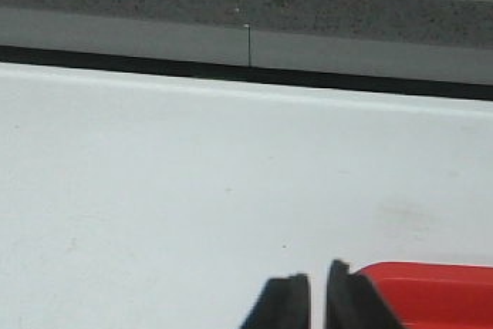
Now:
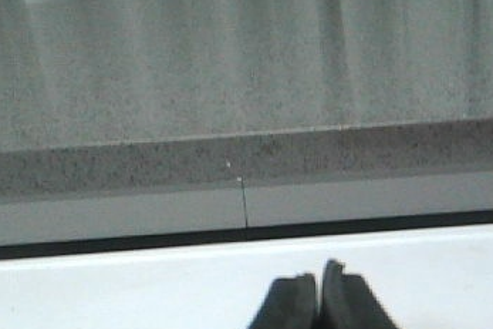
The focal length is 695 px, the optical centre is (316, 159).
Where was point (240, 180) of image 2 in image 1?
[248, 26]
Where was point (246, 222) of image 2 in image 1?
[249, 63]
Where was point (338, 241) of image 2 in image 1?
[339, 98]
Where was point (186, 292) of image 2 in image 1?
[184, 134]
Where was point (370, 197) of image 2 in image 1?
[377, 57]
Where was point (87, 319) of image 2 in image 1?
[88, 150]
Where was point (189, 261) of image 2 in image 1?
[189, 97]
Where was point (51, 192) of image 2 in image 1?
[53, 8]
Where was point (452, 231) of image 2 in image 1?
[451, 103]
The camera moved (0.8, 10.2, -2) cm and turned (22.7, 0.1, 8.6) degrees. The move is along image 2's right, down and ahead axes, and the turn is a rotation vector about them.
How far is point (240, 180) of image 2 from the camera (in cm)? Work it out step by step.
In image 1: (248, 26)
Lens distortion: small
Without the rotation = (248, 26) rotated by (-22.7, -0.1, -8.6) degrees = (248, 316)
Parallax in y = 316 - 180 = 136 px
Pixels from centre = 316 - 159 = 157 px
Depth = (focal length * move down - pixels from centre * move ahead) / parallax = (695 * 10.2 - 157 * (-2)) / 136 = (7089 - (-314)) / 136 = 7403 / 136 = 54.4 cm
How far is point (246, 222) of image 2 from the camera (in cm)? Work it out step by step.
In image 1: (249, 63)
Lens distortion: small
Without the rotation = (249, 63) rotated by (-22.7, -0.1, -8.6) degrees = (253, 354)
Parallax in y = 354 - 222 = 132 px
Pixels from centre = 354 - 159 = 195 px
Depth = (focal length * move down - pixels from centre * move ahead) / parallax = (695 * 10.2 - 195 * (-2)) / 132 = (7089 - (-390)) / 132 = 7479 / 132 = 56.7 cm
